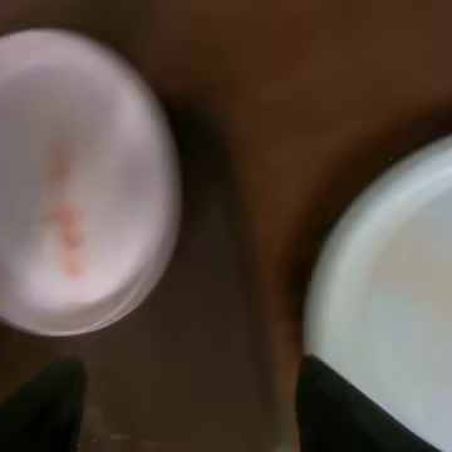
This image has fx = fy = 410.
side offset from the jaws to the dirty plate at x=448, y=315 - 0.123 m to the right.
the dirty plate at x=448, y=315 forward offset from the jaw tips along the gripper's axis - 0.085 m.
